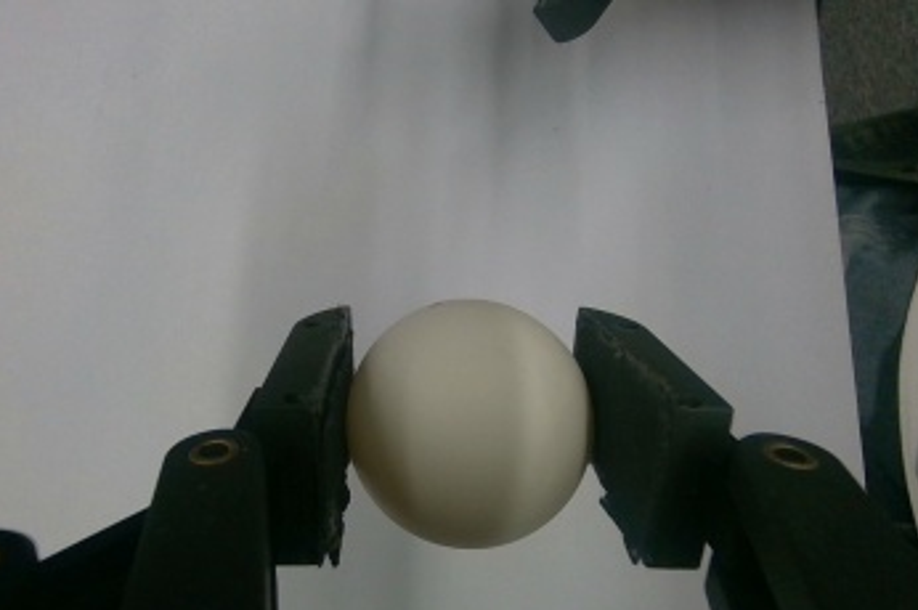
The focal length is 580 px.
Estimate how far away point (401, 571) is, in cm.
27.0
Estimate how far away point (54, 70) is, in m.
0.378
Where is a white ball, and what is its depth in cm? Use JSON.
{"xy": [470, 399], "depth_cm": 7.5}
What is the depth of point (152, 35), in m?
0.365
